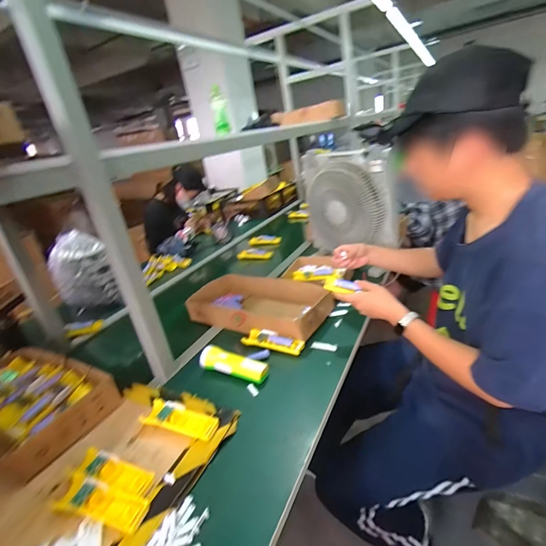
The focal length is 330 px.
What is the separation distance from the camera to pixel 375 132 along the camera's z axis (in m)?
0.652

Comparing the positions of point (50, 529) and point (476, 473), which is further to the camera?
point (476, 473)

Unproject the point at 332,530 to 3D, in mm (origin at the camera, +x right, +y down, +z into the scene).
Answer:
(188, 817, 1059)

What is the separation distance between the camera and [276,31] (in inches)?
89.08

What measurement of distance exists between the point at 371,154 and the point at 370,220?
20.7cm

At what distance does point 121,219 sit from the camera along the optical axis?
688mm

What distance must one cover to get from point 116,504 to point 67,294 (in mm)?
995

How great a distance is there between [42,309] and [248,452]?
0.837 metres

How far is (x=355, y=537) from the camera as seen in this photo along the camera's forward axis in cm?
103.9

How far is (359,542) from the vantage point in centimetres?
103.1

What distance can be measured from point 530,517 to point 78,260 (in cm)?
171.5

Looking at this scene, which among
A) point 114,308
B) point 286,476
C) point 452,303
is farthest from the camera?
point 114,308

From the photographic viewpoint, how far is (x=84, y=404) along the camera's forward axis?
665 mm

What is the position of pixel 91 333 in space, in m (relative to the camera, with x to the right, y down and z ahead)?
(-0.611, 0.206, 1.123)

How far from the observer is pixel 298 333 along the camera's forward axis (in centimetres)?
84.2

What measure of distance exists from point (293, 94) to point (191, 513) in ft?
8.361

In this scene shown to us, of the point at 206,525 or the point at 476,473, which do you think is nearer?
the point at 206,525

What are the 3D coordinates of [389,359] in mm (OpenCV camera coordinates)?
(330, 244, 940)

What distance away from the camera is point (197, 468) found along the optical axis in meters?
0.573

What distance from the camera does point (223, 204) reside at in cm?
250.4

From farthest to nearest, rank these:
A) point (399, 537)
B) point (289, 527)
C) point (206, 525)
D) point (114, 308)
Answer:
point (114, 308), point (289, 527), point (399, 537), point (206, 525)

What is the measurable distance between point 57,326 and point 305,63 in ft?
7.176

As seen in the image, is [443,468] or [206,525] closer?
[206,525]
